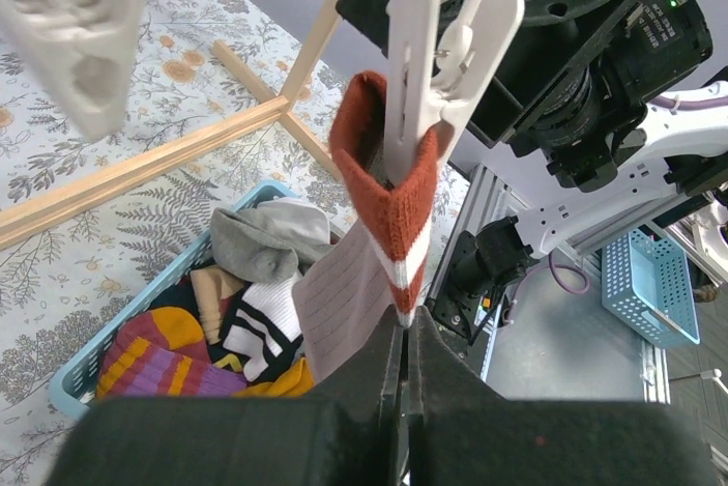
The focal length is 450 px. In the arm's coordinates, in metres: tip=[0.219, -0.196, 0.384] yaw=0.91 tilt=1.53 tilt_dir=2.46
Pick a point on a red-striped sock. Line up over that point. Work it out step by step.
Red-striped sock: at (391, 207)
Going straight down, the gripper lands at: (194, 483)
Gap right in the image ≈ -0.037 m, after correcting for the viewing angle (in raw pixels, the point is right of the landing spot)
Gap up in the image ≈ -0.013 m, after correcting for the viewing angle (in raw pixels, the point is above the landing spot)
Image right, in the arm's axes = (cos(yaw), sin(yaw)) = (cos(0.91), sin(0.91)) = (0.614, 0.790)
Image up, in the arm's axes = (-sin(yaw), cos(yaw)) = (-0.790, 0.614)
Move = gap right × image right + gap up × image up = -0.037 × (0.614, 0.790) + (-0.013) × (-0.790, 0.614) = (-0.012, -0.037) m
Target = tip + move = (0.219, -0.196) + (-0.012, -0.037) = (0.207, -0.233) m
Distance to move = √((-0.012)² + (-0.037)²) = 0.039 m
Lined up to begin with (within 0.02 m)? 0.039 ≥ 0.02, so no
